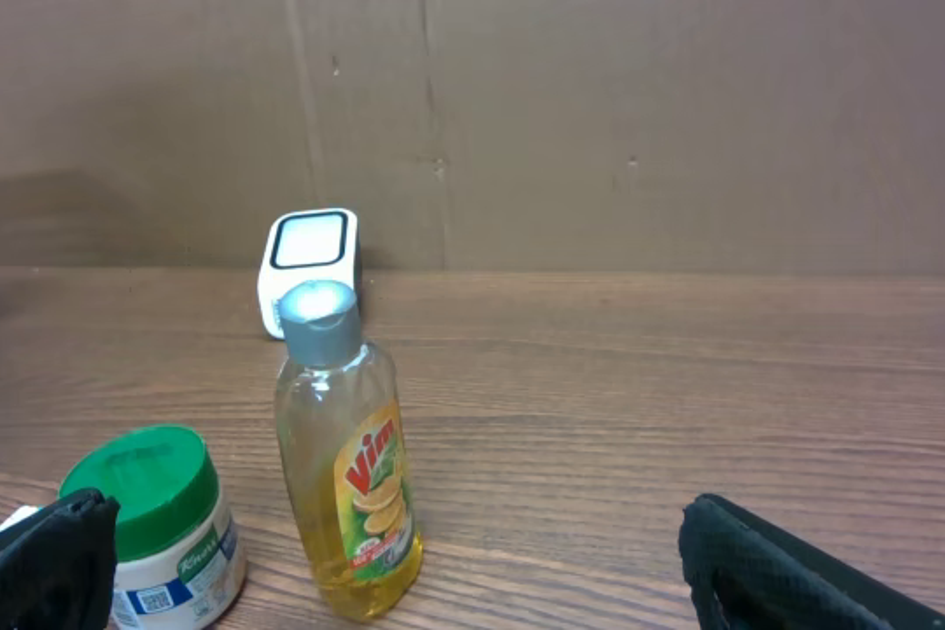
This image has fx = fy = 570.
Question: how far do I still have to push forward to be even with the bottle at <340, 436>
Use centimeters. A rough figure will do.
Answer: ~11 centimeters

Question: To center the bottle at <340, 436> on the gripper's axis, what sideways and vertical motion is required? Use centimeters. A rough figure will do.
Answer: Left by 3 centimeters / down by 7 centimeters

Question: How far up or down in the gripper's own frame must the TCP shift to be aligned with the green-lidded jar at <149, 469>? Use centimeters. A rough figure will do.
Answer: Down by 10 centimeters

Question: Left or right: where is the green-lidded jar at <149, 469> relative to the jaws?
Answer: Left

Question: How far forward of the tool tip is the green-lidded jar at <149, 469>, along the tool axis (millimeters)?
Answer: ~128 millimeters

